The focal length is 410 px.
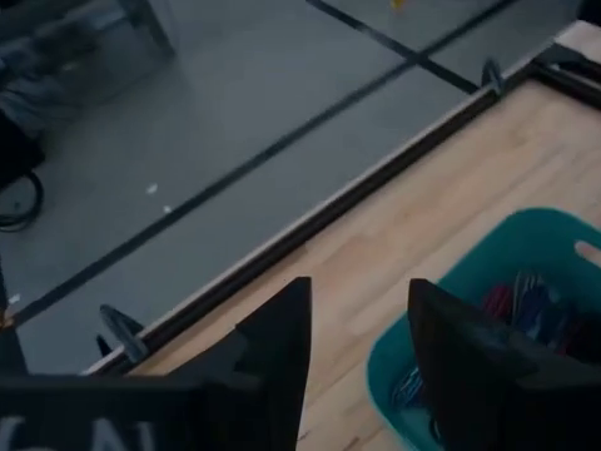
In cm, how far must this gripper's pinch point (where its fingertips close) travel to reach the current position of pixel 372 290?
42.6

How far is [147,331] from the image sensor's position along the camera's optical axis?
54.4 centimetres

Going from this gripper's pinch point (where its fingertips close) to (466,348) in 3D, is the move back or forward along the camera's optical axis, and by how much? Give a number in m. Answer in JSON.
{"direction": "back", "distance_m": 0.039}

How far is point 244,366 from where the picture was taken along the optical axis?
6.2 centimetres

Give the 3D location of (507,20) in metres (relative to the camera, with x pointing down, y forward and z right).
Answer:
(-1.090, 2.076, 1.103)

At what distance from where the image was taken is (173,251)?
1.70m

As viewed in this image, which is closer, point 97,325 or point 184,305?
point 184,305

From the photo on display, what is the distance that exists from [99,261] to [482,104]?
1.63m

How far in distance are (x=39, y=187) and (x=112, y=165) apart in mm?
328

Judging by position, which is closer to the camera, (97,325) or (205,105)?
(97,325)

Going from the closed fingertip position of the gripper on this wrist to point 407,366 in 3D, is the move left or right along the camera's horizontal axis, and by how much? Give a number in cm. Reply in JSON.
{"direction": "right", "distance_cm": 9.9}

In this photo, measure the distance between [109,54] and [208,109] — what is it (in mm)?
1043

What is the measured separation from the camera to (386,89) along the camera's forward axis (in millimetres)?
1977

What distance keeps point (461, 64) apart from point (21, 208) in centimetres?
226.5

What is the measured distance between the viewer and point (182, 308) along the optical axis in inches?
21.76

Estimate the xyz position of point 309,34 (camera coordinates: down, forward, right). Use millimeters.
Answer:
(-1123, 2387, 58)

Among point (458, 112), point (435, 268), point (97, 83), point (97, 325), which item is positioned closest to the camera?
point (435, 268)

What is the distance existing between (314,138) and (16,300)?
1.44 meters

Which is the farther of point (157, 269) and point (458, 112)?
point (157, 269)

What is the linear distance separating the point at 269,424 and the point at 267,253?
517mm

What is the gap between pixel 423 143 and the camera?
0.63m

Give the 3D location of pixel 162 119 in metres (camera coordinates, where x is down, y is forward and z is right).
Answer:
(-0.565, 2.221, -0.736)

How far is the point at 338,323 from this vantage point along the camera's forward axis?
19.95 inches

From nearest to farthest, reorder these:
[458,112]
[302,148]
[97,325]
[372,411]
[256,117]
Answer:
[372,411] → [458,112] → [97,325] → [302,148] → [256,117]

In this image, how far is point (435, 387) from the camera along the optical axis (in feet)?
0.28

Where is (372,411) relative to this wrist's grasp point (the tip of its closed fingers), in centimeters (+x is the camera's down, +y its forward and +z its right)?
(18.6, 33.3, 6.2)

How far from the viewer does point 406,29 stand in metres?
2.22
